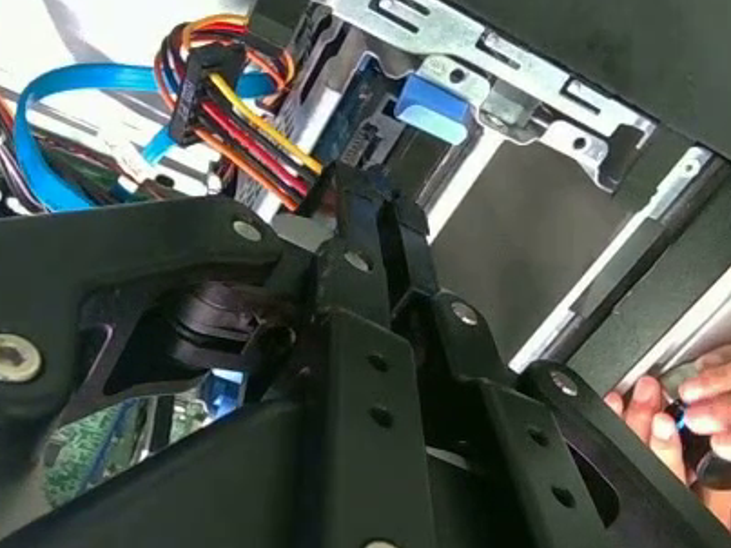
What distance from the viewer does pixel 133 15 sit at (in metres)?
0.297

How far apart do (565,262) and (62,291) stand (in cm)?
16.5

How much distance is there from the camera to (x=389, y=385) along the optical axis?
9.0cm

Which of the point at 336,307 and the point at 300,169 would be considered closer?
the point at 336,307

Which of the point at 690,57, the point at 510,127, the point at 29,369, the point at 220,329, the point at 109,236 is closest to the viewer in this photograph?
the point at 29,369

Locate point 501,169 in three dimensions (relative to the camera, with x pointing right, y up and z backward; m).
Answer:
(0.054, 0.042, -0.292)

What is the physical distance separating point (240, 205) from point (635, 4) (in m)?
0.090

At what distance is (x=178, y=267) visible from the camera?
9.4cm

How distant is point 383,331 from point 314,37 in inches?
5.90

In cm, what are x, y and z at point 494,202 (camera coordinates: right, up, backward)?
(5.0, 2.8, -28.8)

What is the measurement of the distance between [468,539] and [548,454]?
0.055 ft

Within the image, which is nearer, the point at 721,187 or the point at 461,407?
the point at 461,407

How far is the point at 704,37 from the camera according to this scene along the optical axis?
0.149 metres

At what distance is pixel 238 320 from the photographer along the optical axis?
0.363ft

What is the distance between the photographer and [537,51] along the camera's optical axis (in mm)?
148

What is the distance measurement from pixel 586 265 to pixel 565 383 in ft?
0.261

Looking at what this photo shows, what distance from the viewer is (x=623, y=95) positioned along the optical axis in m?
0.155

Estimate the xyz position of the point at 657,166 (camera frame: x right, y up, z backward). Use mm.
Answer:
(67, 25, -169)

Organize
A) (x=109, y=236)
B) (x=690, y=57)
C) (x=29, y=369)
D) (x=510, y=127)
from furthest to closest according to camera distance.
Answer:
(x=510, y=127), (x=690, y=57), (x=109, y=236), (x=29, y=369)

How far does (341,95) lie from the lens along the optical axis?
0.571 ft

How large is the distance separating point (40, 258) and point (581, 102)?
0.120 metres

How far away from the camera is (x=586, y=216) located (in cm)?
21.6
